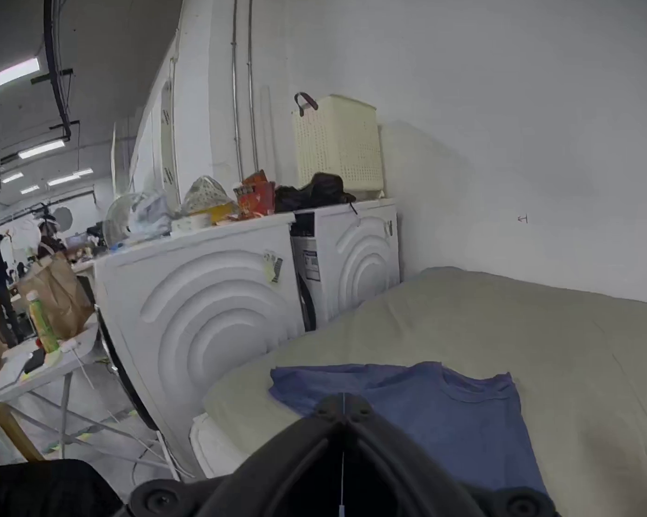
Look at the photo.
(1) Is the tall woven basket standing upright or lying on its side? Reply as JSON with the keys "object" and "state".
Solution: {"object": "woven basket", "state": "upright"}
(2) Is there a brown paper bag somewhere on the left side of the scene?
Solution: Yes, there is.
(3) Need the farther of the point at x=534, y=462 and the point at x=438, y=399 from the camera.
Solution: The point at x=438, y=399
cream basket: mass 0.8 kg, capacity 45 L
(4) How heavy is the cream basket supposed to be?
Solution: 0.8 kg
(5) Ranking the point at x=207, y=269 and the blue short-sleeved shirt at pixel x=441, y=412 by distance from the camera, which comes out farther?
Solution: The point at x=207, y=269
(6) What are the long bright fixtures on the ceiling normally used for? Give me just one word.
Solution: Lighting
